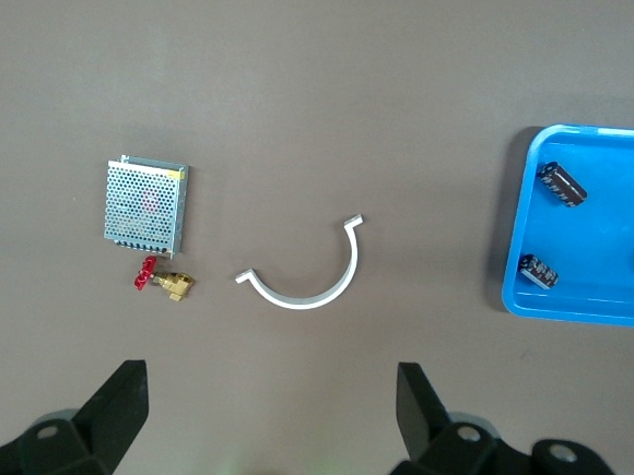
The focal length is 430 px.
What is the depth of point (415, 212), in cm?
59.5
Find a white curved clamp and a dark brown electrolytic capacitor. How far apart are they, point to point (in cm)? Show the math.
White curved clamp: at (293, 303), depth ≈ 61.5 cm
Dark brown electrolytic capacitor: at (553, 176), depth ≈ 54.9 cm
Gap in the image plane ≈ 38.4 cm
Depth gap = 61.5 − 54.9 = 6.6 cm
Total distance = √(gap in the image plane² + depth gap²) = √(38.4² + 6.6²) = 39.0 cm
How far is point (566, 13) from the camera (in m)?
0.533
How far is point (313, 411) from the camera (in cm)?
66.9
